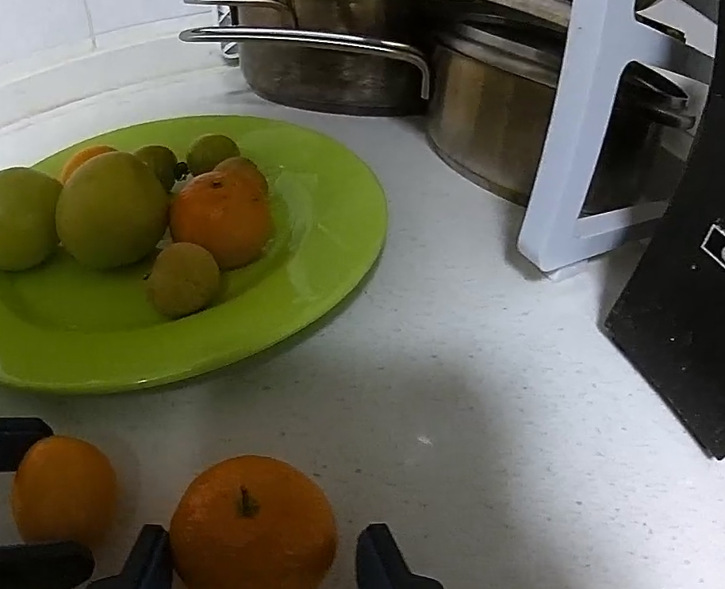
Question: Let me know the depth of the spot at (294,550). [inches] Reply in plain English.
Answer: The distance between the lens and the spot at (294,550) is 3.6 in.

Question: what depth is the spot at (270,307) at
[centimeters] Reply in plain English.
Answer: The estimated depth of the spot at (270,307) from the camera is 16.9 cm.

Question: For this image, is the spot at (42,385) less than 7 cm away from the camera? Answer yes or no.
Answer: no

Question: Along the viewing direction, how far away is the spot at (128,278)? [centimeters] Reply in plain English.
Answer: Relative to the camera, the spot at (128,278) sits at a depth of 19.3 cm.

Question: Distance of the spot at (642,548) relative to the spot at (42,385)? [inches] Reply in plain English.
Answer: The estimated distance from the spot at (642,548) to the spot at (42,385) is 8.2 in.

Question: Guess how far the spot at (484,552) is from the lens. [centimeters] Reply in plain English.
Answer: The range from the camera to the spot at (484,552) is 12.7 cm.

